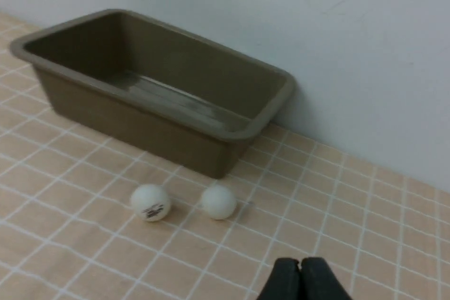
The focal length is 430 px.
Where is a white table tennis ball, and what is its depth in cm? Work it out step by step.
Pixel: (149, 199)
Opposite edges: (136, 188), (164, 216)
Size in pixels = sqrt((164 - 136)^2 + (216 - 188)^2) = 40 px
Actual size: about 4.0 cm
Depth = focal length * actual size / size in pixels = 430 * 4.0 / 40 = 43.0 cm
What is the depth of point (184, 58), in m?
0.65
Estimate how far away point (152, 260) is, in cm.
42.0
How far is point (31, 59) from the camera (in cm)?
48.4
